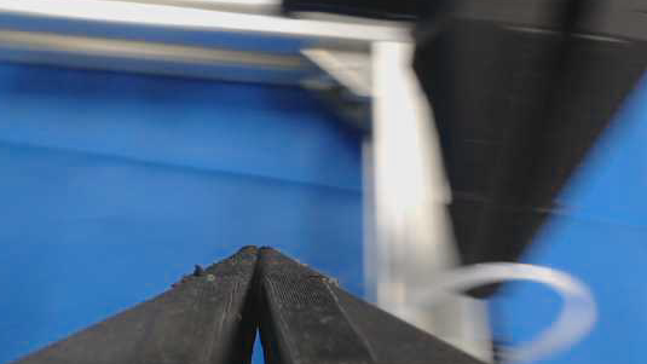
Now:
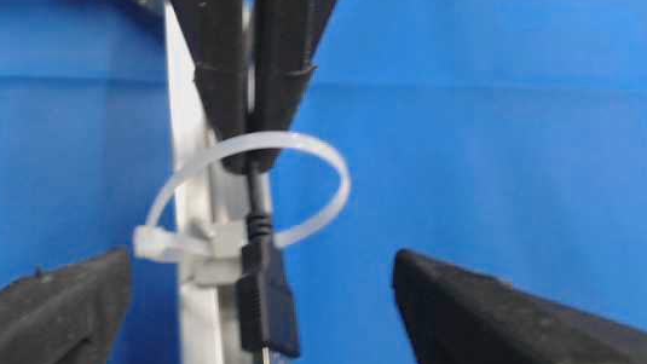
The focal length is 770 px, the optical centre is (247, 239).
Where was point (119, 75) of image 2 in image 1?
[318, 181]
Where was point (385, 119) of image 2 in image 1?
[576, 252]
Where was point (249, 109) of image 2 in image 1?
[490, 238]
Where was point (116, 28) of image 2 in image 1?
[317, 136]
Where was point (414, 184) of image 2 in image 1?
[606, 322]
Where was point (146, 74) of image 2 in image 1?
[344, 182]
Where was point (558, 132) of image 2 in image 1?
out of view
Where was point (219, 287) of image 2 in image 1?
out of view
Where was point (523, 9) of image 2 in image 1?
out of view
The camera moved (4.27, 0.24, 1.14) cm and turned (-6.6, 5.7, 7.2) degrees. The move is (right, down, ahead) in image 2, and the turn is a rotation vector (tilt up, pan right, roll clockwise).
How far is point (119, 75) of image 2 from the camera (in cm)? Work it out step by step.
Same point in image 1: (318, 181)
Lens distortion: small
Corrected for the turn = (318, 181) rotated by (6.6, -5.7, -7.2) degrees = (228, 87)
Disparity in x = 228 - 119 = 109 px
Pixels from centre = 228 - 247 = -19 px
Depth = (focal length × move right - pixels from centre × move ahead) / disparity = (770 × 4.27 - (-19) × 1.14) / 109 = (3287.9 - (-21.66)) / 109 = 3309.56 / 109 = 30.4 cm
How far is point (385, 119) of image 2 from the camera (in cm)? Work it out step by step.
Same point in image 1: (576, 252)
Lens distortion: small
Corrected for the turn = (576, 252) rotated by (6.6, -5.7, -7.2) degrees = (485, 129)
Disparity in x = 485 - 385 = 100 px
Pixels from centre = 485 - 247 = 238 px
Depth = (focal length × move right - pixels from centre × move ahead) / disparity = (770 × 4.27 - 238 × 1.14) / 100 = (3287.9 - 271.32) / 100 = 3016.58 / 100 = 30.2 cm
